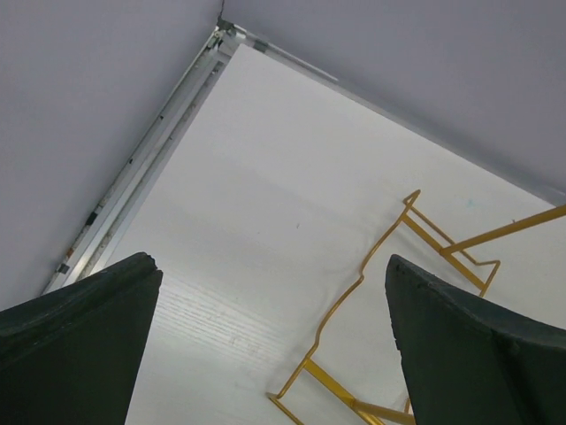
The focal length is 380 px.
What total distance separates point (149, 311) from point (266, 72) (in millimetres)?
535

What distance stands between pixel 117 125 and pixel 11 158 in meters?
0.174

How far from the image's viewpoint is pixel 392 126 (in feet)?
2.079

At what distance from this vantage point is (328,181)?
56.6 cm

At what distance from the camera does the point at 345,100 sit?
62.8 centimetres

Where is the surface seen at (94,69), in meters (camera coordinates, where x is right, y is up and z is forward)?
(-0.176, 0.133, 0.356)

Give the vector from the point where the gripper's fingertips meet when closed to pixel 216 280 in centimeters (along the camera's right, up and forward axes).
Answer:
(-7.8, -6.6, 32.7)

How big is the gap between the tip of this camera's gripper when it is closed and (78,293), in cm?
7.0

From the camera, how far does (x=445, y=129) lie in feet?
2.147

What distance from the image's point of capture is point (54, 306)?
90mm

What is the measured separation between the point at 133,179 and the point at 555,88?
578mm

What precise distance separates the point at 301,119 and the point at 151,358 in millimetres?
391

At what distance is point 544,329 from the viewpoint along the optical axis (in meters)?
0.078

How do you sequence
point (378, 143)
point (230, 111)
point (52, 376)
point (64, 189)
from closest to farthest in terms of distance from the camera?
1. point (52, 376)
2. point (64, 189)
3. point (230, 111)
4. point (378, 143)

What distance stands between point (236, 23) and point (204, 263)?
0.404 meters

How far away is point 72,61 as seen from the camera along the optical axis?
318 mm

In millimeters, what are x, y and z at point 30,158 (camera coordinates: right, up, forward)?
(-216, 46, 325)

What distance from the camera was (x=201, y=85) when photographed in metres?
0.582

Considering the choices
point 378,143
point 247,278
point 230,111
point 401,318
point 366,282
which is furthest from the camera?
point 378,143

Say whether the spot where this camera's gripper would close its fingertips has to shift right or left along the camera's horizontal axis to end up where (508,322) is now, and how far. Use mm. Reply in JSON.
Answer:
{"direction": "right", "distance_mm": 54}

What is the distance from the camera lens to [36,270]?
1.408 feet

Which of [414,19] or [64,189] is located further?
[414,19]

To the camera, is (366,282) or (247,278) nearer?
(247,278)

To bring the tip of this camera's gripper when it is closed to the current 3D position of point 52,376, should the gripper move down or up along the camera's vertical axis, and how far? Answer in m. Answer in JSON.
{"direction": "down", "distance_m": 0.018}

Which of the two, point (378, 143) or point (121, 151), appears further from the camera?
point (378, 143)

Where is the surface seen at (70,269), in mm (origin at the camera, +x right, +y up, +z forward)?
(-257, -69, 459)

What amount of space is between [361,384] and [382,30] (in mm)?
479
